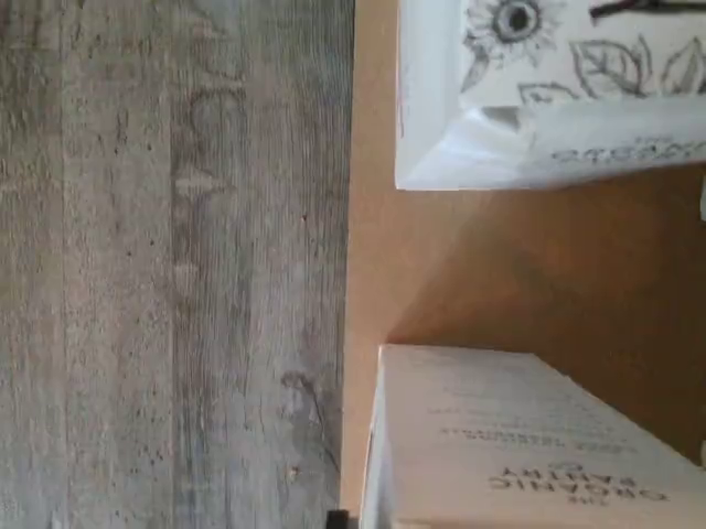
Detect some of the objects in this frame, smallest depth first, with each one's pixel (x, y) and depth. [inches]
1. white paper package: [492, 94]; 3.7 in
2. white cardboard box: [460, 439]; 5.6 in

